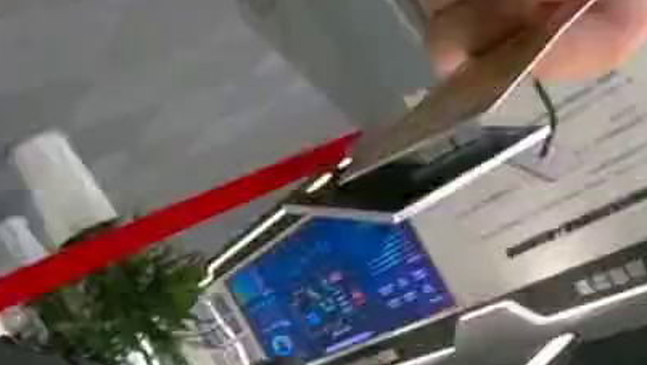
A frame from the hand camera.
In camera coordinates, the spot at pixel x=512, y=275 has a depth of 6.74 metres.
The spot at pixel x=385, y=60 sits 1.38 metres from the camera.
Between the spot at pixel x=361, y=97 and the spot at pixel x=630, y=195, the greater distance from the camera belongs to the spot at pixel x=630, y=195.
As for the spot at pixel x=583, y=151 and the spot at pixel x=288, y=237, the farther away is the spot at pixel x=288, y=237.
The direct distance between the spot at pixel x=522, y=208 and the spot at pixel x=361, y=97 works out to 5.38 metres.
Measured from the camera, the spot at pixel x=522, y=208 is 6.43 metres away.
